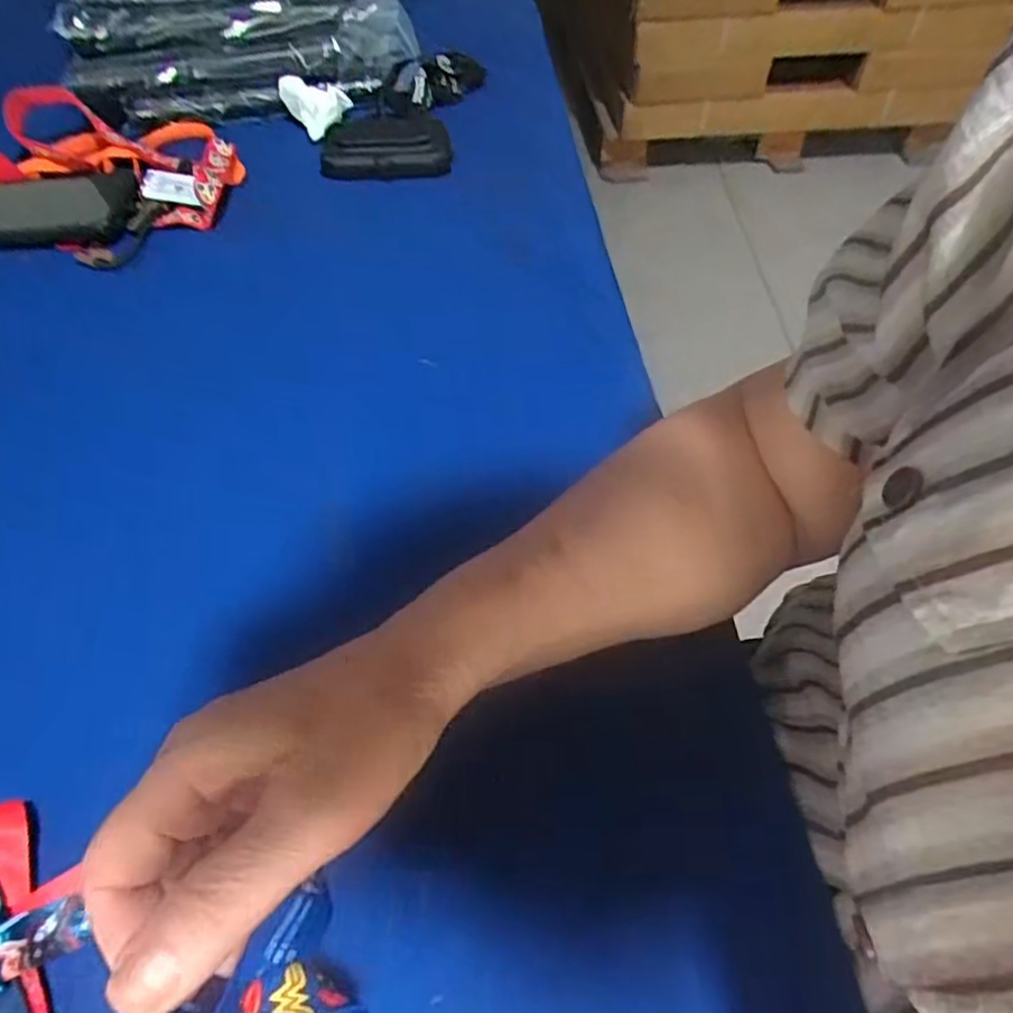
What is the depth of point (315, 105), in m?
0.642
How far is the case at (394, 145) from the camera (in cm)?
62.6
